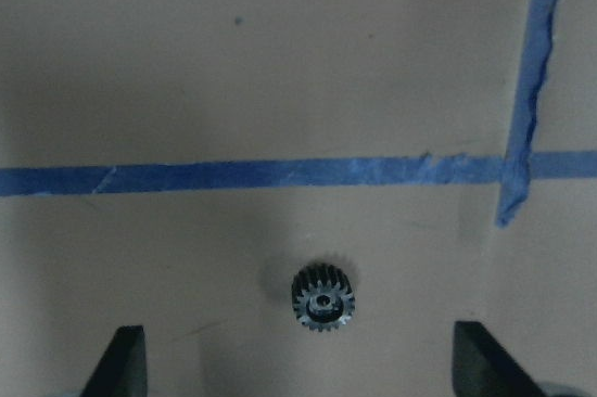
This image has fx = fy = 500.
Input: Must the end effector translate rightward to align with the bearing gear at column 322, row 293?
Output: Yes.
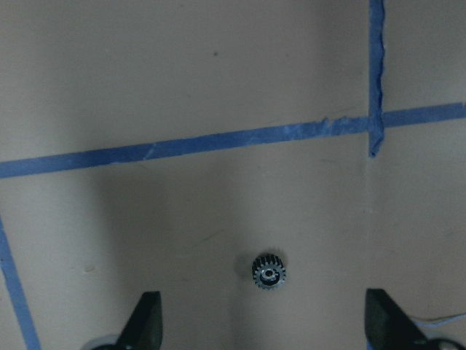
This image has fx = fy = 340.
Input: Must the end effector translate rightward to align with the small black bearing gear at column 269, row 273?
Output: Yes.
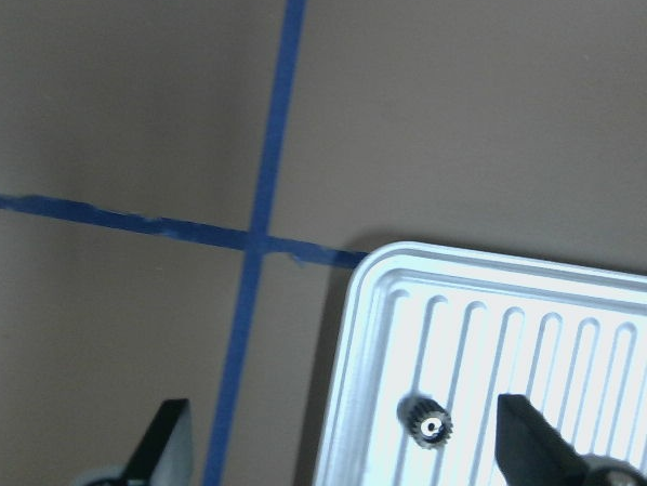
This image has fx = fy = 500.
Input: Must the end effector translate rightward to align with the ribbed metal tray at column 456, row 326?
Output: Yes.
